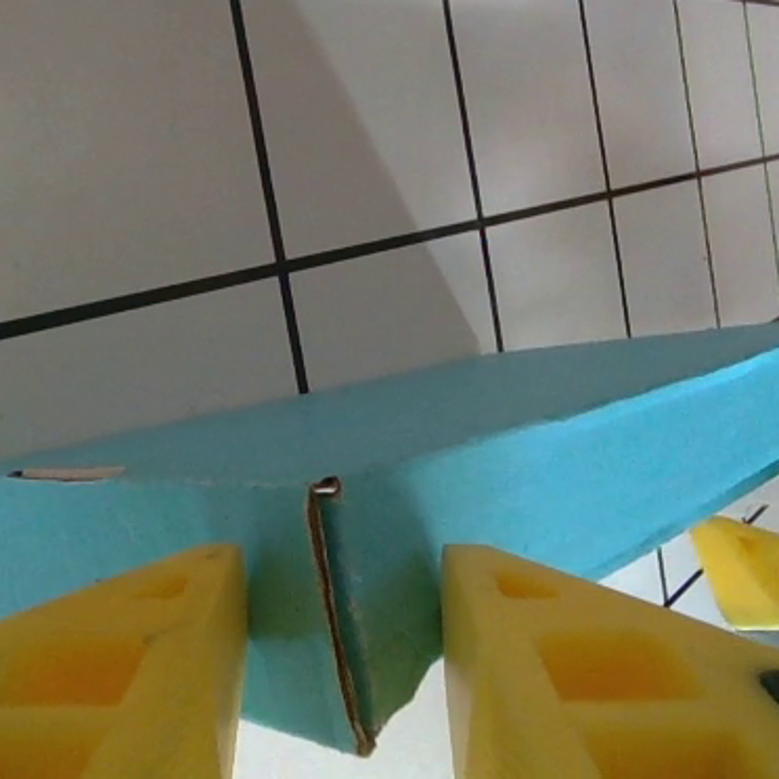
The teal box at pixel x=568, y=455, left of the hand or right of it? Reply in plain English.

To line up with the teal box at pixel x=568, y=455, the gripper must shift right.

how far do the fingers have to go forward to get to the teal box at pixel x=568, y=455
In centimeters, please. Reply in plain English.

Ignoring sideways offset, the teal box at pixel x=568, y=455 is ahead of the fingertips along the gripper's axis by 2.7 cm.

